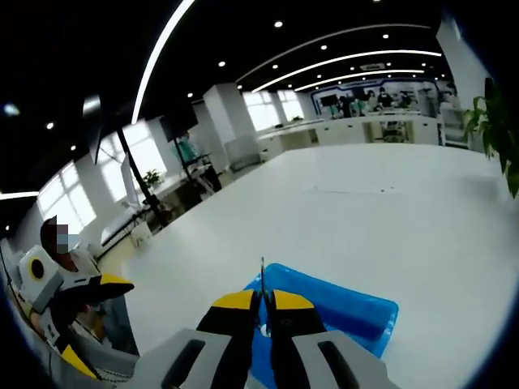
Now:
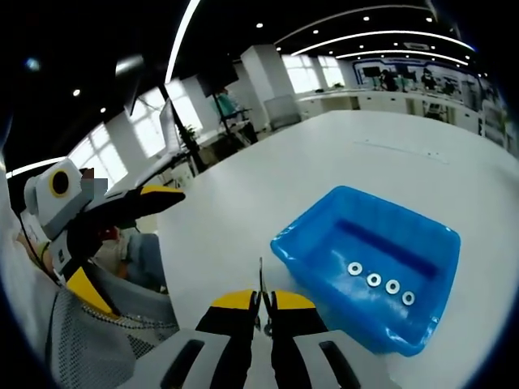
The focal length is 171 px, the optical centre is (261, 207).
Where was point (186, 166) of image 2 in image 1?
[145, 226]
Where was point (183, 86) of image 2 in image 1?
[148, 127]
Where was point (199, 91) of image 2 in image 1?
[162, 134]
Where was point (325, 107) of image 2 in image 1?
[283, 144]
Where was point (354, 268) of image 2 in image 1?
hidden
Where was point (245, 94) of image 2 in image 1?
[206, 136]
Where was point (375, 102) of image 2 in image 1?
[332, 132]
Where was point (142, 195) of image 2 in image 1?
[101, 285]
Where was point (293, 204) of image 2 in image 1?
[239, 273]
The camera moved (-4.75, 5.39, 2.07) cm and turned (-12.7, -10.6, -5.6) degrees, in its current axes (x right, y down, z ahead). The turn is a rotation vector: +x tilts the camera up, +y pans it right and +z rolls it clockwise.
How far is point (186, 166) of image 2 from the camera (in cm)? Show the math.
Same point in image 1: (145, 226)
Lens distortion: too large to triangulate
Depth by eye ≈ 54.5 cm
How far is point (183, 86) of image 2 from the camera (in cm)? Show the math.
Same point in image 1: (148, 127)
Lens distortion: too large to triangulate
Depth by eye ≈ 310.4 cm
